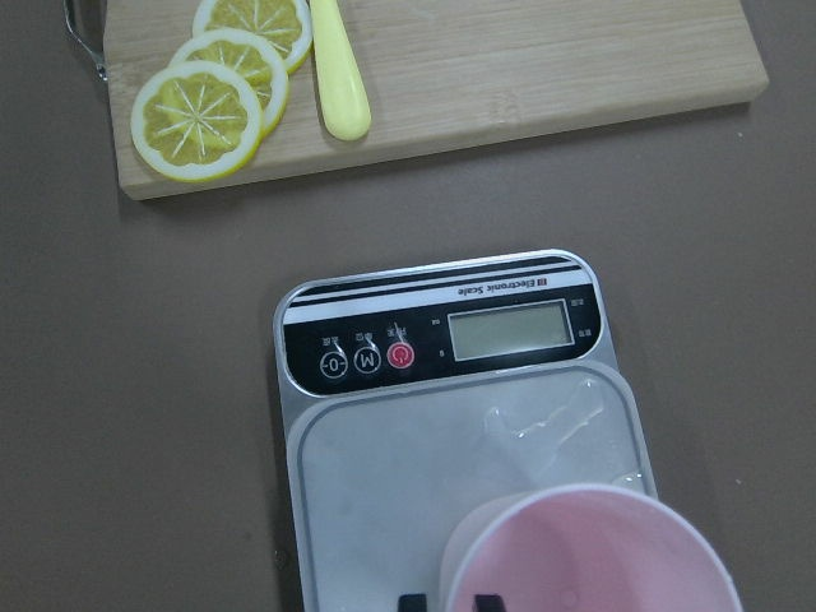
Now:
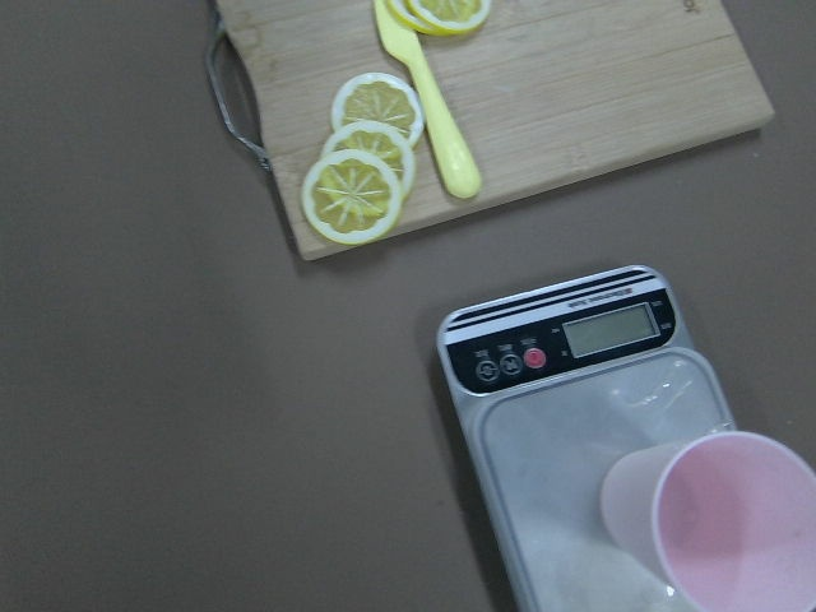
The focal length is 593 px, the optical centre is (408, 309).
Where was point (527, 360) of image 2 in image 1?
[390, 356]
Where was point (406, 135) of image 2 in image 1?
[284, 54]
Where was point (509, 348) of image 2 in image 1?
[368, 339]
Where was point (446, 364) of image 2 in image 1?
[280, 349]
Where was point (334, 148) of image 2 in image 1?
[186, 58]
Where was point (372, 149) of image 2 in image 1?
[235, 65]
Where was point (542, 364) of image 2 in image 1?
[409, 363]
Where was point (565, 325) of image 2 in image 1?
[450, 317]
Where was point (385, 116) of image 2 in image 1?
[263, 29]
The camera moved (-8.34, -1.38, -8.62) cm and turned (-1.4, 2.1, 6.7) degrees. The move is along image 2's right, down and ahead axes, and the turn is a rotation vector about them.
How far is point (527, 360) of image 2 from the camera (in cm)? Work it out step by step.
Match in image 1: (390, 356)
Lens distortion: small
Corrected for the turn = (390, 356) rotated by (1.4, -2.1, -6.7) degrees = (373, 345)
Shift in x = 373 - 527 = -154 px
Pixels from centre = 373 - 408 = -35 px
Depth = (focal length * move right - pixels from centre * move ahead) / shift = (593 * (-8.34) - (-35) * (-8.62)) / (-154) = (-4945.62 - 301.7) / (-154) = -5247.32 / (-154) = 34.1 cm
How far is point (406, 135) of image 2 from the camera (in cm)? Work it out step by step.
Match in image 1: (284, 54)
Lens distortion: small
Corrected for the turn = (284, 54) rotated by (1.4, -2.1, -6.7) degrees = (229, 52)
Shift in x = 229 - 406 = -177 px
Pixels from centre = 229 - 408 = -179 px
Depth = (focal length * move right - pixels from centre * move ahead) / shift = (593 * (-8.34) - (-179) * (-8.62)) / (-177) = (-4945.62 - 1542.98) / (-177) = -6488.6 / (-177) = 36.7 cm
